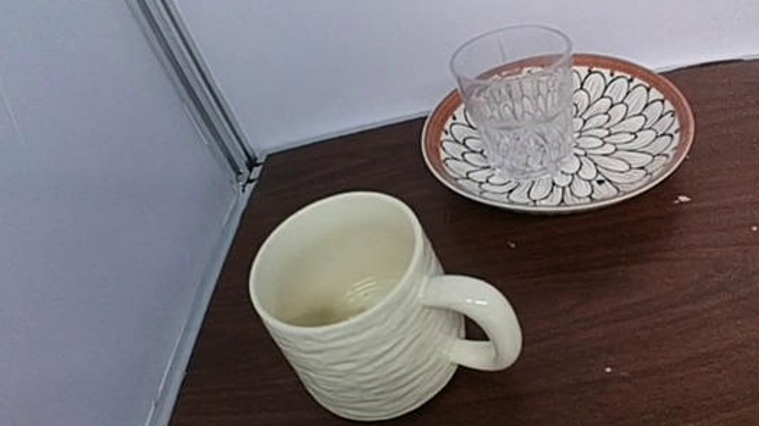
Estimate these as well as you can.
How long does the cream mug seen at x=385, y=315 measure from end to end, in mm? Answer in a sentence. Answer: Along its longest axis, the cream mug seen at x=385, y=315 measures 122 millimetres.
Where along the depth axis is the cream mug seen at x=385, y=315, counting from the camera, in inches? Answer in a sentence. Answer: The depth of the cream mug seen at x=385, y=315 is 8.1 inches.
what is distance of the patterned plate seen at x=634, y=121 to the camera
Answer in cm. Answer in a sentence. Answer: The estimated depth of the patterned plate seen at x=634, y=121 from the camera is 34.3 centimetres.
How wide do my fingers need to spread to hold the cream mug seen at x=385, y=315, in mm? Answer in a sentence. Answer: The real-world width of the cream mug seen at x=385, y=315 is close to 86 millimetres.
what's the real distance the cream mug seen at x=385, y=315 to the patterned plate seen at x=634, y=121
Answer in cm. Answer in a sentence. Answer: The estimated distance from the patterned plate seen at x=634, y=121 to the cream mug seen at x=385, y=315 is 27.0 centimetres.
